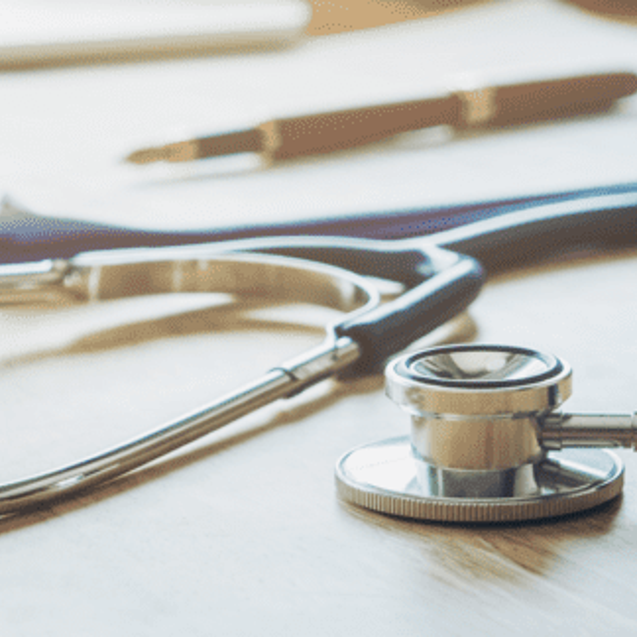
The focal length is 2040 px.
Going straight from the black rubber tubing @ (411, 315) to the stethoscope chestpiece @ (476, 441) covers 7 cm.
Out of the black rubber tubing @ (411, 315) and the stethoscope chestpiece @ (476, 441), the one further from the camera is the black rubber tubing.
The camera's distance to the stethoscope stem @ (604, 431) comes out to 29 cm.
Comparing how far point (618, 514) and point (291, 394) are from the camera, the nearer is point (618, 514).
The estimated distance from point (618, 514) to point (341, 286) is 12 cm.
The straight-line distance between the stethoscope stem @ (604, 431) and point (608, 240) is 16 cm.
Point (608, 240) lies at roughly 45 cm from the camera.
